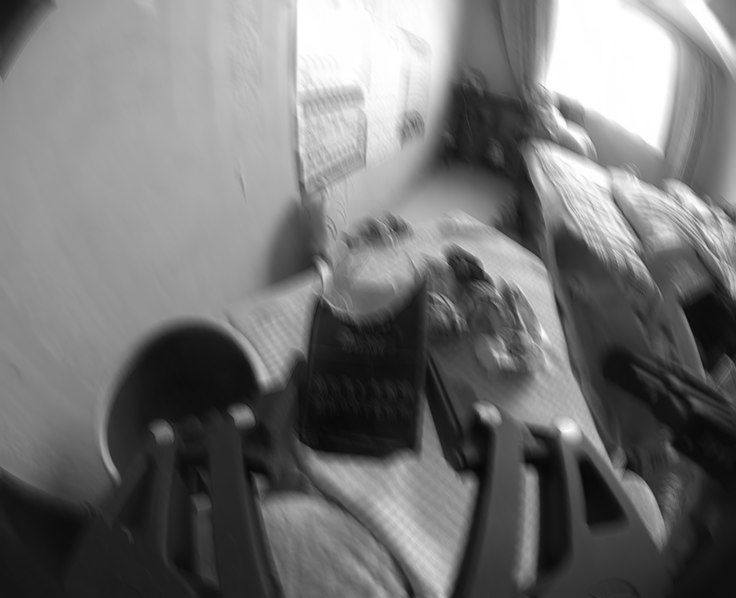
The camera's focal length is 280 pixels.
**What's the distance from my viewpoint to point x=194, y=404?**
14.6 inches

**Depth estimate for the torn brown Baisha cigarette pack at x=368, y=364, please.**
3.9 inches

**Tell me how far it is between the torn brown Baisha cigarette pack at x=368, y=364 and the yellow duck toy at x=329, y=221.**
28.5 inches

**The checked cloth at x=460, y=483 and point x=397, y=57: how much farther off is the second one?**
26.5 inches

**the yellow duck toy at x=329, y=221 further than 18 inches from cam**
Yes

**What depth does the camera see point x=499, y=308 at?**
12.7 inches

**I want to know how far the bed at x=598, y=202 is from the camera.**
30.8 inches

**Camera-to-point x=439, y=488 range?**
8.7 inches

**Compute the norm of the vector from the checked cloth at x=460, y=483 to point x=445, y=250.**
15.5 inches

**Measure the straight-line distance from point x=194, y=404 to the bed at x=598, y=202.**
53.2 inches

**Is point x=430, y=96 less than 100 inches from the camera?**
Yes

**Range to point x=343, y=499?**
8.1 inches

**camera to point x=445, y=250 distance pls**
20.0 inches

